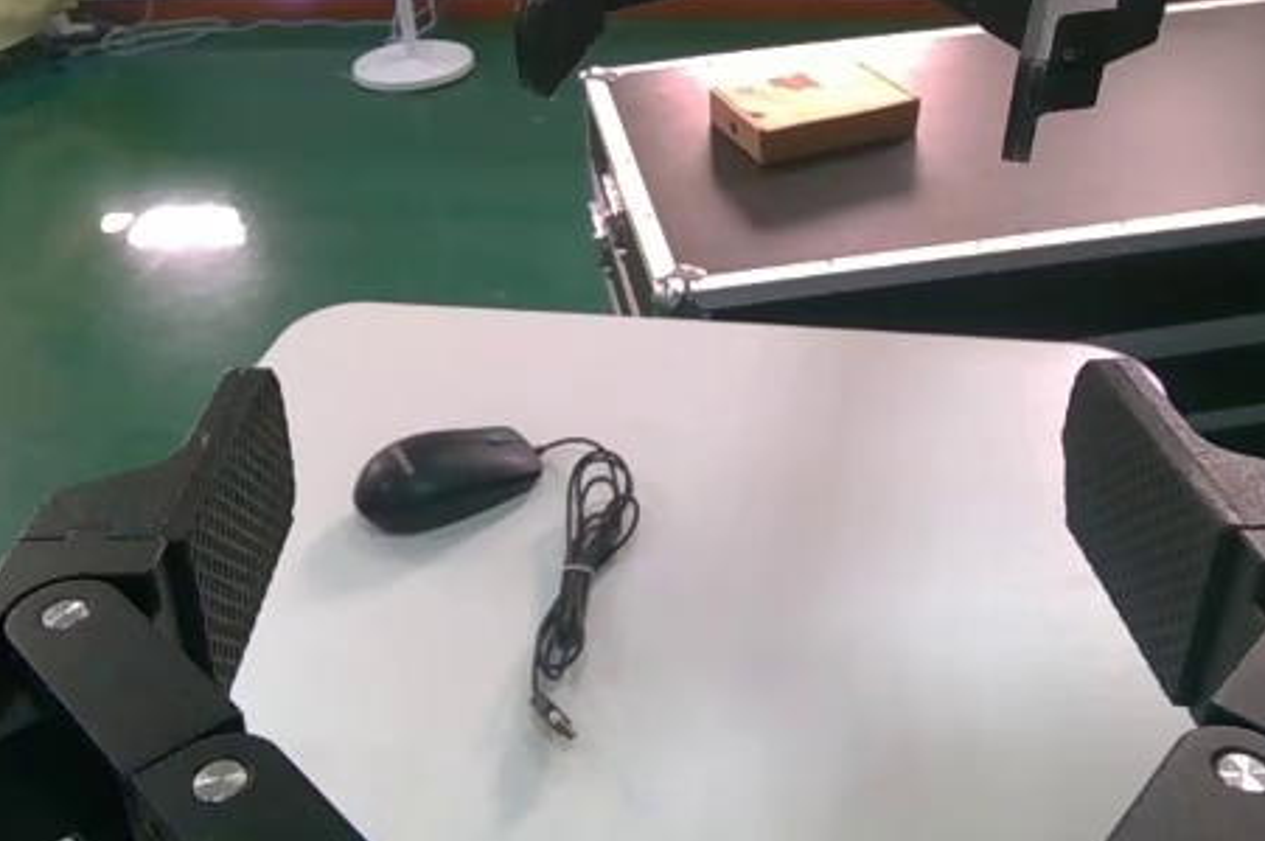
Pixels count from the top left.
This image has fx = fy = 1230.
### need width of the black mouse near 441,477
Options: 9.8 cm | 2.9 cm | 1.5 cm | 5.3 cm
5.3 cm

